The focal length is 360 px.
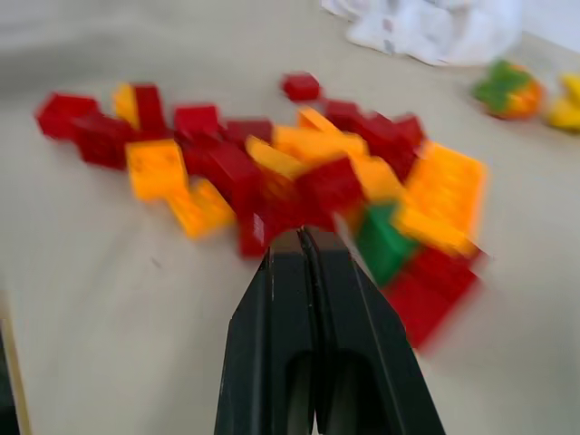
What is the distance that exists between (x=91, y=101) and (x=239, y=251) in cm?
16.3

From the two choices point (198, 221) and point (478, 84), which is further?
point (478, 84)

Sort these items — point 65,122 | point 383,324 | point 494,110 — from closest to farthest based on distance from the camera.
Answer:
1. point 383,324
2. point 65,122
3. point 494,110

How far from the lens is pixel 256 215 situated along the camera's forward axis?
0.21 meters

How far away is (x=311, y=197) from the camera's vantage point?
20.6 centimetres

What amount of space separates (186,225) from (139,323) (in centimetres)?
6.1

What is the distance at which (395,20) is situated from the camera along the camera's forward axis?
0.47 metres

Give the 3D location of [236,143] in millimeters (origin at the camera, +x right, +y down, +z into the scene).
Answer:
(-35, -52, 253)

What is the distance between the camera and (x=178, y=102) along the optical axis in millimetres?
313

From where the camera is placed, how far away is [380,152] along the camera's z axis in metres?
0.26

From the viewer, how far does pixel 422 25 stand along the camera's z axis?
465 millimetres

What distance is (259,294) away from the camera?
67 mm

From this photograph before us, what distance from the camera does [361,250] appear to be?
0.22 m

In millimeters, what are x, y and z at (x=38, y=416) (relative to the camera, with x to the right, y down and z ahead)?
(-102, 83, 147)

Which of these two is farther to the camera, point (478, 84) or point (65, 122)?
point (478, 84)

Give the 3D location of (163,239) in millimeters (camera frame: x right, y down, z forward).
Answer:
(-71, 13, 208)

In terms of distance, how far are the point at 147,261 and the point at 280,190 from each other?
87mm

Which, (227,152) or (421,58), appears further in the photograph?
(421,58)

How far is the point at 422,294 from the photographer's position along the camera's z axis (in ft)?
0.60

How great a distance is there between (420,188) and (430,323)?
0.08 m

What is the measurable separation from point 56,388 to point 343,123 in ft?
0.78

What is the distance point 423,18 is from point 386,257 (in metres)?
0.42

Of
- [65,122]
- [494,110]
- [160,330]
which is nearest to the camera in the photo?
[160,330]
